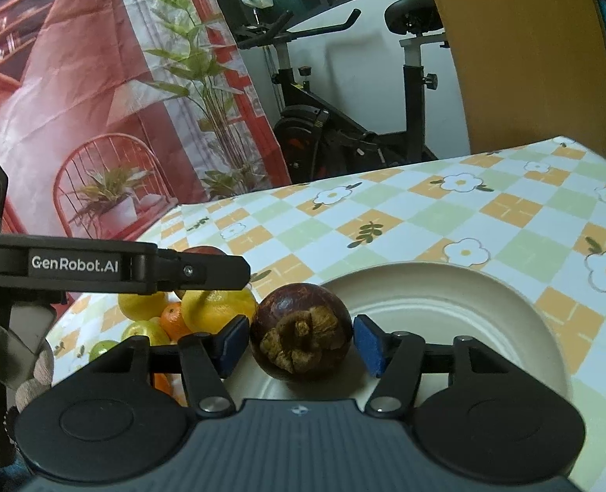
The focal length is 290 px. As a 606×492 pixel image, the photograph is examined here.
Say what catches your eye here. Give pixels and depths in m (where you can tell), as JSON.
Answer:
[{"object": "beige plate", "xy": [458, 304], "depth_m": 0.175}, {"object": "green fruit", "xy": [102, 349]}, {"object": "dark purple mangosteen", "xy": [302, 328], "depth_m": 0.121}]

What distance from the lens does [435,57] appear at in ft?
2.705

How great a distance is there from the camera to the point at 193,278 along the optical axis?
14.0 centimetres

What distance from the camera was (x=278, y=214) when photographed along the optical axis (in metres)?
0.425

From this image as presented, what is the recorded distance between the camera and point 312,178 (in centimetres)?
130.3

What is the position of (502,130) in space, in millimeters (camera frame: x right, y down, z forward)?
(374, -216, 422)

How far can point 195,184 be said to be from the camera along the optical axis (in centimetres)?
101.7

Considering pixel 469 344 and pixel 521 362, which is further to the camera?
pixel 521 362

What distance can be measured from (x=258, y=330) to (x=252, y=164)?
1.110 meters

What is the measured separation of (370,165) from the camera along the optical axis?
37.15 inches

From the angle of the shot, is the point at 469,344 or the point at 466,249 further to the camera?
the point at 466,249

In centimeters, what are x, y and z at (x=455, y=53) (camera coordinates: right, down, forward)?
(27.3, -34.4, 38.4)

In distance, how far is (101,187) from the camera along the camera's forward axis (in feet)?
2.564

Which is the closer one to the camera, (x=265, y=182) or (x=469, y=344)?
(x=469, y=344)

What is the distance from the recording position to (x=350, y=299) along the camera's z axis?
208 mm

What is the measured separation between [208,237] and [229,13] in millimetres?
1521

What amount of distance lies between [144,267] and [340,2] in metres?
1.436

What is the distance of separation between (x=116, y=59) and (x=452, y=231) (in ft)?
3.580
